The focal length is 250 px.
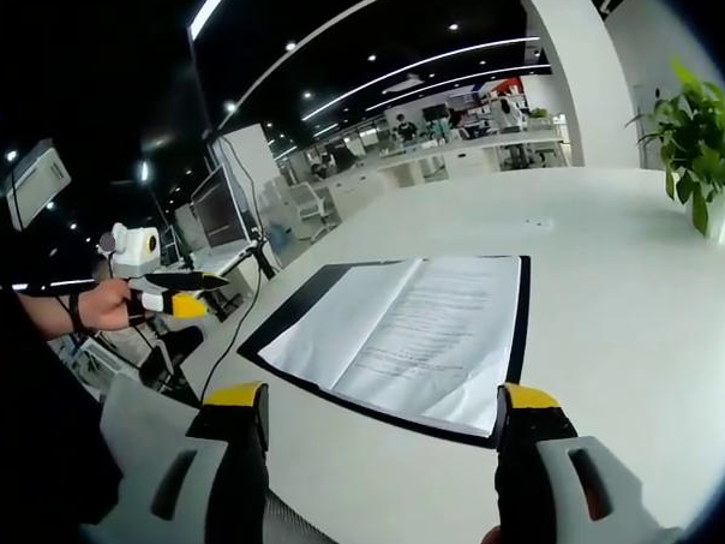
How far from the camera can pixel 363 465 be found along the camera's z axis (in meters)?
0.187

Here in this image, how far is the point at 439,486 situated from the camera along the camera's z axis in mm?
144

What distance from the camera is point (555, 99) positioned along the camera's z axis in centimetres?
363.0

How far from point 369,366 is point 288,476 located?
163mm

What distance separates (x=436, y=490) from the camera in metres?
0.142

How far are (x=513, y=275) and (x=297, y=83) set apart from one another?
496.2 centimetres

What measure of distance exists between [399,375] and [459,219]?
470mm

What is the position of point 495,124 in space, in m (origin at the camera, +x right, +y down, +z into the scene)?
(2.301, -2.655, 3.494)

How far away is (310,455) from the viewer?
0.697ft

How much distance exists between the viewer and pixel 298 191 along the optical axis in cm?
342.1

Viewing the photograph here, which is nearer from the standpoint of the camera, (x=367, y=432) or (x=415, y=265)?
(x=367, y=432)

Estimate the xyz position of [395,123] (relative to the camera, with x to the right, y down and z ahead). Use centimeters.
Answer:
(68.6, -330.3, 489.7)

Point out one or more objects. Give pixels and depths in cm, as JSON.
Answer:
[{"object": "printed page", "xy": [445, 322], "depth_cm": 30.6}]

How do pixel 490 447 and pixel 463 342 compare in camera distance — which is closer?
pixel 490 447

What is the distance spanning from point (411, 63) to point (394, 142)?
1.833 meters

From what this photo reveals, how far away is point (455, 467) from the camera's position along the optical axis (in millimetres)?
155

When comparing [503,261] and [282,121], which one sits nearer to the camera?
[503,261]

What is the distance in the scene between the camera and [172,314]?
0.242 meters
